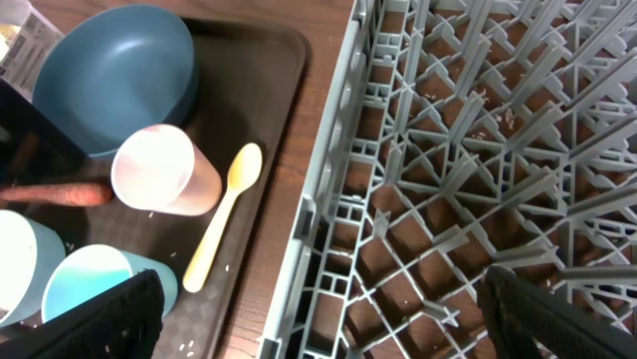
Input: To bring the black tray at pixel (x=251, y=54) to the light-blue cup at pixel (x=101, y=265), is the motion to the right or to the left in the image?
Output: left
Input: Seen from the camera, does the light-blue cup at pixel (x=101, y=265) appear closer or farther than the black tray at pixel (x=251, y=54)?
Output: closer
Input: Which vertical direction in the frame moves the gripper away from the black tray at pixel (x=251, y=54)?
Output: down
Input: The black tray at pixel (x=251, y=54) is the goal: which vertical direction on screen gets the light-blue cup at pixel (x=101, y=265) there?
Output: up
